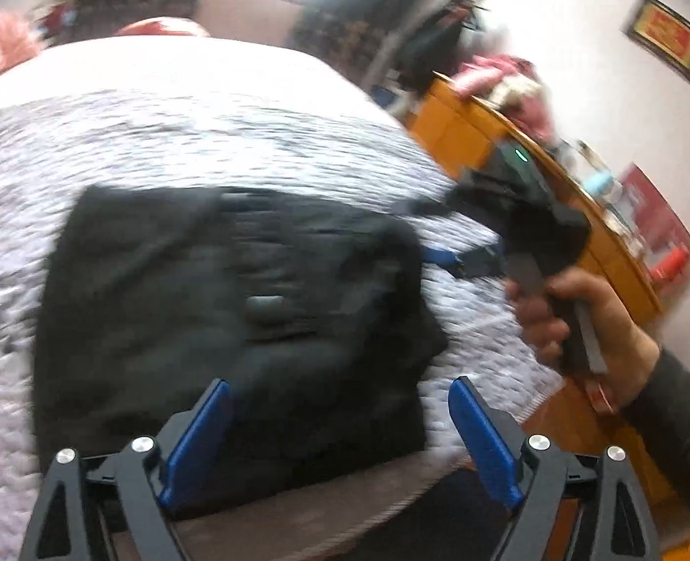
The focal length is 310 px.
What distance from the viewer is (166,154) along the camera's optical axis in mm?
351

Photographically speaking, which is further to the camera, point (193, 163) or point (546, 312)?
point (193, 163)

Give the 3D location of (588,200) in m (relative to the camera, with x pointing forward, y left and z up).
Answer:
(1.313, -1.410, 0.483)

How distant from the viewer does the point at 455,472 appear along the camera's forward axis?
0.258 meters

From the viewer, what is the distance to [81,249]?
167 millimetres

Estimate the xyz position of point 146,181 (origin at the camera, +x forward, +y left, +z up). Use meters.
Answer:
(0.305, 0.244, 0.125)

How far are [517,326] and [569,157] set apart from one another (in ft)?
6.759

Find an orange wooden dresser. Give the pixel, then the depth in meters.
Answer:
(514, 131), 1.601 meters

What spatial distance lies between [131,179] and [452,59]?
2761 millimetres

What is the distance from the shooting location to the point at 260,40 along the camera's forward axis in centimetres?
236.1

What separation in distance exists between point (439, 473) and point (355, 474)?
9.4cm

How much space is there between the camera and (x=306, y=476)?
18.2cm

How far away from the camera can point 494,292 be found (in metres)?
0.485

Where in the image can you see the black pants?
[221,305]

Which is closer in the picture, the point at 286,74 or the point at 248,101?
the point at 248,101

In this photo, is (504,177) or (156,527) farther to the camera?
(504,177)

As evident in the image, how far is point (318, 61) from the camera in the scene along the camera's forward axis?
4.060 feet

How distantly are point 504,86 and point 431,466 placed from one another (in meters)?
2.356

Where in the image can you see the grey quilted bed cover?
[191, 131]

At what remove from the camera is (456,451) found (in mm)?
274
